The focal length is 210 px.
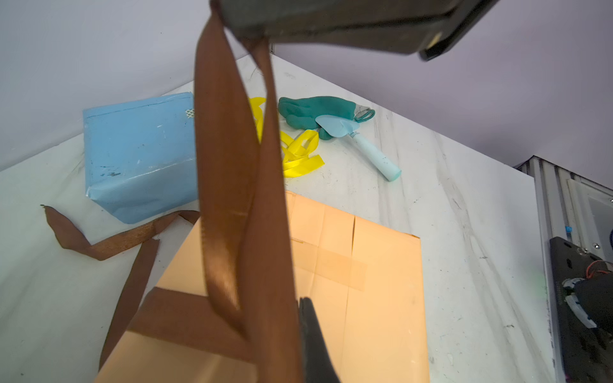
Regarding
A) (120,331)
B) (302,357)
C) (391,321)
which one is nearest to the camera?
(302,357)

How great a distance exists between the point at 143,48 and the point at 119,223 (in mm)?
319

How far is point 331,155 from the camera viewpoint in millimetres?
402

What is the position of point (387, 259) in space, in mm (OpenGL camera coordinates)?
(61, -47, -154)

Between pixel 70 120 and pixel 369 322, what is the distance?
0.521 meters

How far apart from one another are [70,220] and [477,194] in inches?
24.61

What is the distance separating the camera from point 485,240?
0.336 metres

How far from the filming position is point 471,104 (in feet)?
1.589

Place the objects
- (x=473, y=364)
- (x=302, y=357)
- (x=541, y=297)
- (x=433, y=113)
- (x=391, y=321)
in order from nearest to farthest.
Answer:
1. (x=302, y=357)
2. (x=391, y=321)
3. (x=473, y=364)
4. (x=541, y=297)
5. (x=433, y=113)

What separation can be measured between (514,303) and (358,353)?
0.310 m

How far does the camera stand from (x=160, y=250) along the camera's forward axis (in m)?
0.265

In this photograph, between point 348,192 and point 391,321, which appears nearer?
point 391,321

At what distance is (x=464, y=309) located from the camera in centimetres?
27.1

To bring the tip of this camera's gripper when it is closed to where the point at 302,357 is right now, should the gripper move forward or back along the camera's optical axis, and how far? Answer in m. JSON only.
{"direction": "back", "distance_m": 0.031}

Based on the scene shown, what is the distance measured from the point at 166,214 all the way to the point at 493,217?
515mm

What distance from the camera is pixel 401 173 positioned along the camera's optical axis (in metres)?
0.398

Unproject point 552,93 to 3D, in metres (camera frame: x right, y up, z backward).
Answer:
(0.477, 0.170, -0.407)

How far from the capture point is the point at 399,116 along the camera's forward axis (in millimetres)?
508

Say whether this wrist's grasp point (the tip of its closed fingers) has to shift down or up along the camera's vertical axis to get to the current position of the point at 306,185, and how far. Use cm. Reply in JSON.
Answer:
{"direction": "up", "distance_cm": 5.6}

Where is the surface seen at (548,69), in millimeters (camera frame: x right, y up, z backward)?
(451, 204, -390)

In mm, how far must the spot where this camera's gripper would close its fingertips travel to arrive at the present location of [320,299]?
42

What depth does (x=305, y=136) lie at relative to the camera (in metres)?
0.402

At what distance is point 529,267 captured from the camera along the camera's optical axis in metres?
0.319

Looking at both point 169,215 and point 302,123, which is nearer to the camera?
point 169,215

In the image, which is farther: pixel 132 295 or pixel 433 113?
pixel 433 113

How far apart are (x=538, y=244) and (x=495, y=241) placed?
7.8 centimetres

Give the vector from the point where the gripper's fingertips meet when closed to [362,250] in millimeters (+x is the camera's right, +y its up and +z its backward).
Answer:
(44, 9, -60)
